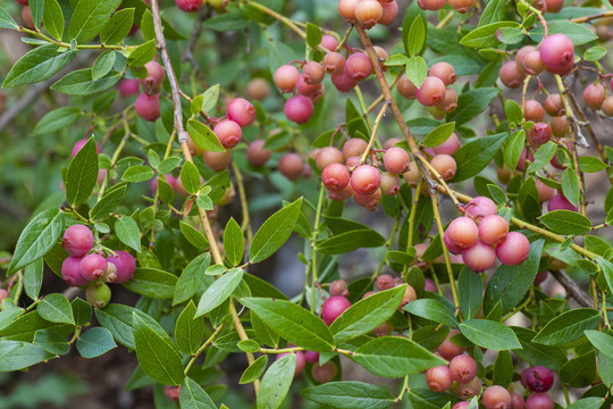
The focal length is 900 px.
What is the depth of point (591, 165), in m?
0.373
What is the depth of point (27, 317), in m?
0.335
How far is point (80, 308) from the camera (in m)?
0.342
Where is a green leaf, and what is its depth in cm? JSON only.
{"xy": [292, 323], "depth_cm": 30.5}
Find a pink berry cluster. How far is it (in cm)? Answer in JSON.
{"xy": [485, 238], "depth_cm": 32.2}
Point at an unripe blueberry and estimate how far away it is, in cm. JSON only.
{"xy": [556, 52], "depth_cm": 32.9}
